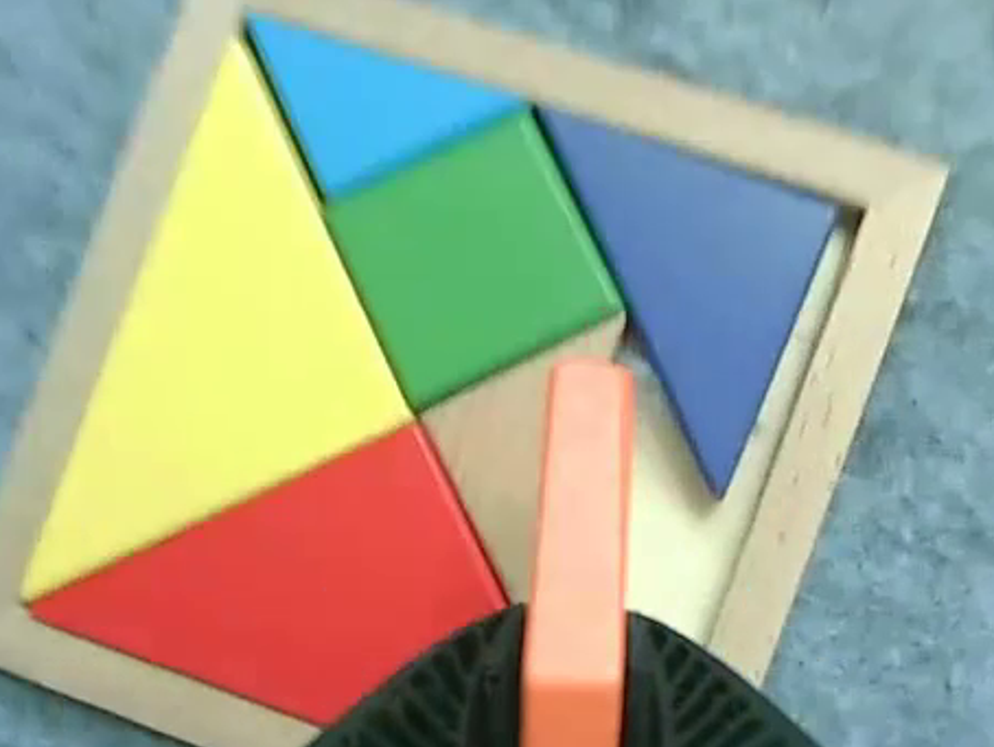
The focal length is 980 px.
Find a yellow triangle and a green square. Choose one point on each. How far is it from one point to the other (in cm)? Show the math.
Yellow triangle: pixel (244, 373), depth ≈ 15.4 cm
Green square: pixel (471, 259), depth ≈ 15.0 cm
Offset in the image plane ≈ 4.0 cm
Depth offset = 15.4 - 15.0 = 0.4 cm
Straight-line distance = √(offset in the image plane² + depth offset²) = √(4.0² + 0.4²) = 4.0 cm
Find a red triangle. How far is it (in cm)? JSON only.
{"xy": [292, 599], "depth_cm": 15.0}
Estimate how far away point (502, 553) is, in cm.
14.8
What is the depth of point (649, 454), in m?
0.149
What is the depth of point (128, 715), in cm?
15.3
